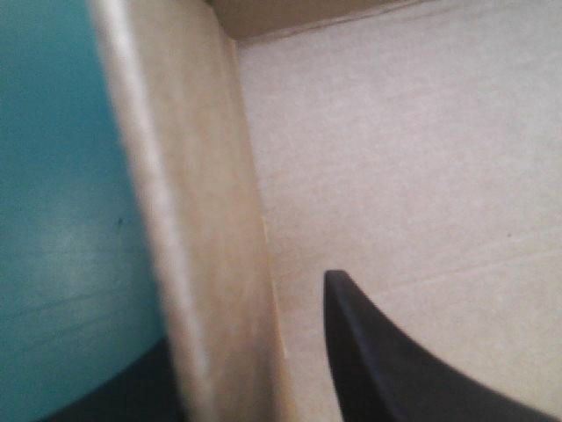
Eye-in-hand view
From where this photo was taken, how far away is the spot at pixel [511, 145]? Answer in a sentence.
The range from the camera to the spot at pixel [511, 145] is 15.7 cm.

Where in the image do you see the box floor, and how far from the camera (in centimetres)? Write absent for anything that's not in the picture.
[394, 157], 15.7 cm

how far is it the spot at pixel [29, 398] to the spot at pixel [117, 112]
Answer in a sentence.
The Euclidean distance from the spot at pixel [29, 398] to the spot at pixel [117, 112] measures 11.5 cm.

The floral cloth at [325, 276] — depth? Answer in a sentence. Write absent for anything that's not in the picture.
absent

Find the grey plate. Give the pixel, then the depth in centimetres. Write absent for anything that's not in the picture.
absent

